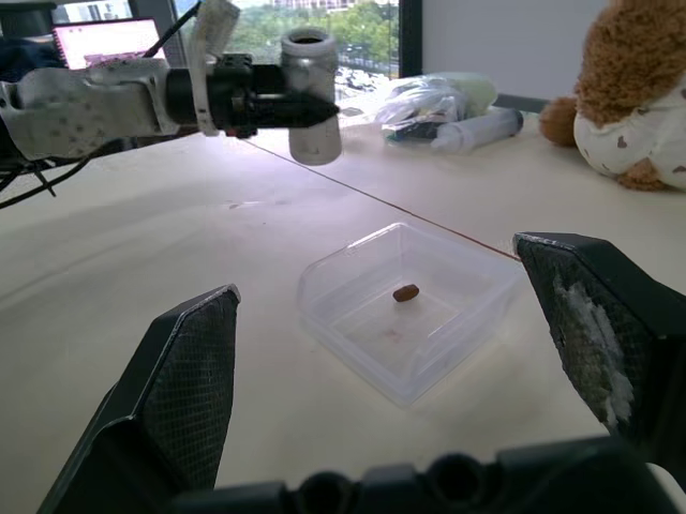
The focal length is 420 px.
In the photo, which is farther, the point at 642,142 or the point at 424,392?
the point at 642,142

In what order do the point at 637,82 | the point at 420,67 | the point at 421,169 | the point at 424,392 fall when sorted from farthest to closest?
1. the point at 420,67
2. the point at 421,169
3. the point at 637,82
4. the point at 424,392

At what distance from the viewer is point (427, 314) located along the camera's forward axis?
0.282 meters

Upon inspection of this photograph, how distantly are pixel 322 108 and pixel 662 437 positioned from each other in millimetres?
299

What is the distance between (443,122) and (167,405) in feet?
1.941

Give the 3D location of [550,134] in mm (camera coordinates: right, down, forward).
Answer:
(271, -157, 539)

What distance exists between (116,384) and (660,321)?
0.262 ft

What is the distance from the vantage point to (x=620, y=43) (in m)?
0.364

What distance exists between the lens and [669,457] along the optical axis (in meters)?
0.060

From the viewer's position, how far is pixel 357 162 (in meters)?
0.535

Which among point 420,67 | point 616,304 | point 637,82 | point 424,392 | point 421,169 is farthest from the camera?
point 420,67

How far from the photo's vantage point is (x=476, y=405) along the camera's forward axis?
0.732 feet

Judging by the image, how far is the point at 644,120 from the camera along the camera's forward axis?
0.378 m

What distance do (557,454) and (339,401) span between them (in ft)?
0.623

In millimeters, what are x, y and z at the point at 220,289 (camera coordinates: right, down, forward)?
(-28, 8, 99)

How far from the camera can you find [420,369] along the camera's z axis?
0.791 feet

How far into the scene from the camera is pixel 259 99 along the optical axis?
0.309 m

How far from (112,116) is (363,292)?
22.3 cm

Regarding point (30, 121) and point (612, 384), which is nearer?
point (612, 384)

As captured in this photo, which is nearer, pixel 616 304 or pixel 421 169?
pixel 616 304

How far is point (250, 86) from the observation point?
305 millimetres

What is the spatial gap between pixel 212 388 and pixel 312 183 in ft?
1.402

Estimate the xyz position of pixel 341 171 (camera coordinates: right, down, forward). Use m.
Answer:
(0.004, -0.102, 0.513)
